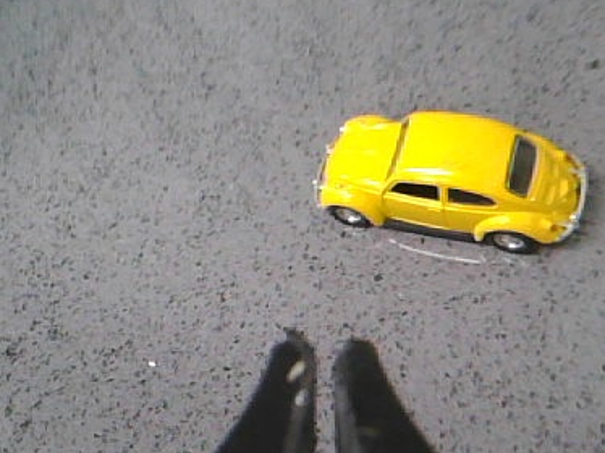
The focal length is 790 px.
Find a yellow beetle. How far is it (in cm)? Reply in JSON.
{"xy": [440, 172], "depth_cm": 30.9}
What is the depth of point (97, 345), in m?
0.350
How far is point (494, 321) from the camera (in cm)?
31.1
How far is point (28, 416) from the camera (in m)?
0.340
